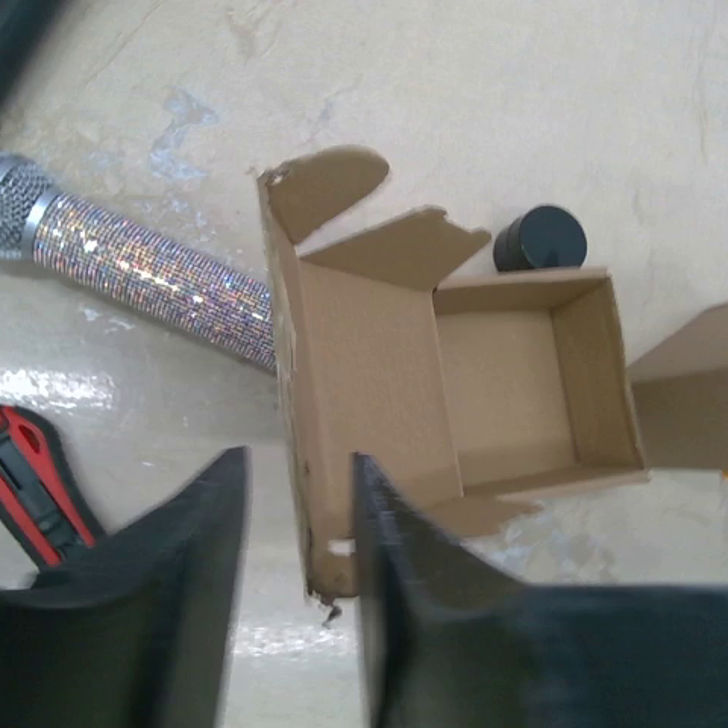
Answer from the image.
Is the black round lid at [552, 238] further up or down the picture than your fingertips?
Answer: In the picture, the black round lid at [552, 238] appears further up.
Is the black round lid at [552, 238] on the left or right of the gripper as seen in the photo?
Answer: Relative to my fingers, the black round lid at [552, 238] is on my right.
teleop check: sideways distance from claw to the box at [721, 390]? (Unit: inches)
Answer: Seen from the wrist camera, the box at [721, 390] is offset from the fingertips by 8.0 in right.
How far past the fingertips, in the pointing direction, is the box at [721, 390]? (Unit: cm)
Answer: Along the tool axis, the box at [721, 390] sits beyond the tool tip by 10.3 cm.
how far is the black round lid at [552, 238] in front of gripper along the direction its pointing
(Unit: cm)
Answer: The gripper's remaining advance to be level with the black round lid at [552, 238] is 20.4 cm.
